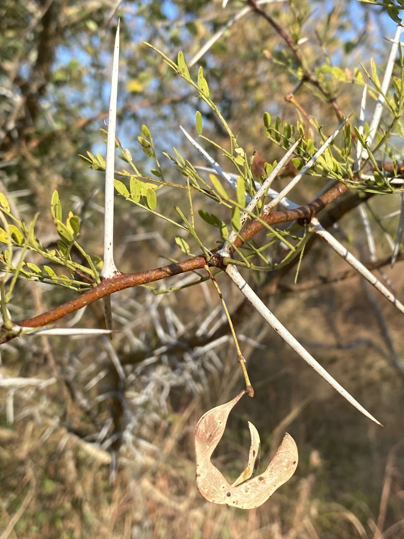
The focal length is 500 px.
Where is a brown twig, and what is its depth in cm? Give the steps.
Position in the image: (177, 267)
Endpoints: (0, 343), (344, 189)
Span in pixels = sqrt((344 - 0)**2 + (343 - 189)**2) = 377 px
True span ~ 9.2 cm
Depth = focal length * true span / span in pixels = 500 * 9.2 / 377 = 12.2 cm
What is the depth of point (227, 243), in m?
0.12
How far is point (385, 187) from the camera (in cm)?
13.6
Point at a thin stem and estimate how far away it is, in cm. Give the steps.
Position in the image: (233, 335)
Endpoints: (207, 264), (253, 396)
Span in pixels = sqrt((253 - 207)**2 + (396 - 264)**2) = 140 px
True span ~ 3.3 cm
Depth = focal length * true span / span in pixels = 500 * 3.3 / 140 = 11.8 cm
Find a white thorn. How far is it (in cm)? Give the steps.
Position in the image: (110, 175)
Endpoints: (108, 276), (119, 24)
Span in pixels = sqrt((119 - 108)**2 + (276 - 24)**2) = 252 px
True span ~ 6.3 cm
Depth = focal length * true span / span in pixels = 500 * 6.3 / 252 = 12.5 cm
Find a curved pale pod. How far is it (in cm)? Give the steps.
Position in the image: (247, 488)
Endpoints: (195, 434), (274, 490)
Span in pixels = sqrt((274 - 195)**2 + (490 - 434)**2) = 97 px
True span ~ 2.1 cm
Depth = focal length * true span / span in pixels = 500 * 2.1 / 97 = 10.8 cm
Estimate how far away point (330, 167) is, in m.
0.13
